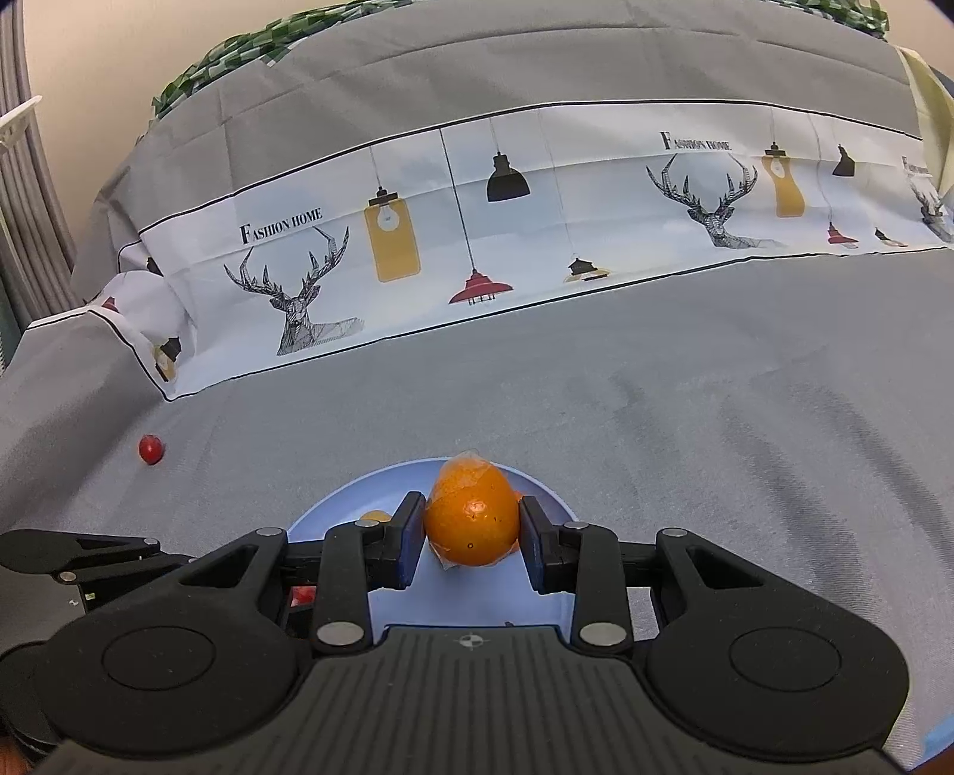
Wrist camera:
Operator: Depth estimate for the grey cloth, please. (Unit: cm) No need to be exact.
Robot: It's about 29 cm away.
Operator: Tell me how wide the wrapped orange fruit @ (471,514) is. (Unit: cm) No need to be exact.
Robot: Roughly 3 cm.
Operator: What's the distance to the small red fruit @ (151,449) from the camera position (cm)? No need to be exact.
Robot: Looks like 40 cm.
Operator: What distance is the wrapped orange fruit @ (471,514) from the camera at (cm)? No need to be exact.
Robot: It's about 13 cm away.
